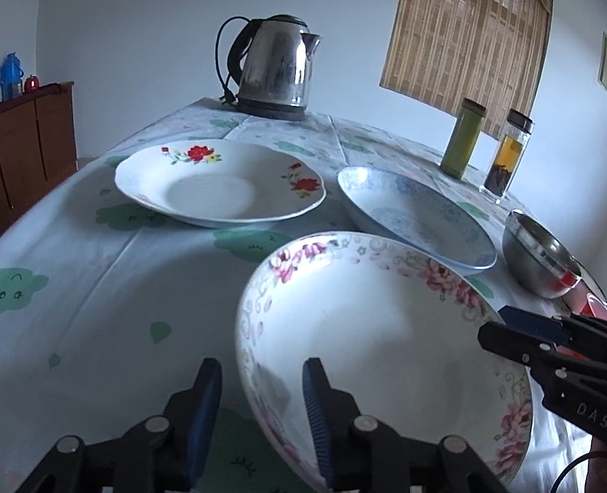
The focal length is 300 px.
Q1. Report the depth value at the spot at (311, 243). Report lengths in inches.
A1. 7.0 in, roughly.

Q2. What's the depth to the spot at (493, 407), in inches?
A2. The camera is 5.1 in from the spot at (493, 407).

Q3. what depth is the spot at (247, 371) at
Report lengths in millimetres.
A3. It's roughly 99 mm from the lens.

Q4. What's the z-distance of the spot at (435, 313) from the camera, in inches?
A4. I'd estimate 7.4 in.

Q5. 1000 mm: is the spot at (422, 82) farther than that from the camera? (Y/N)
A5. Y

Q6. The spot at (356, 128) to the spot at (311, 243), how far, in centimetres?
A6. It's about 64.1 cm.

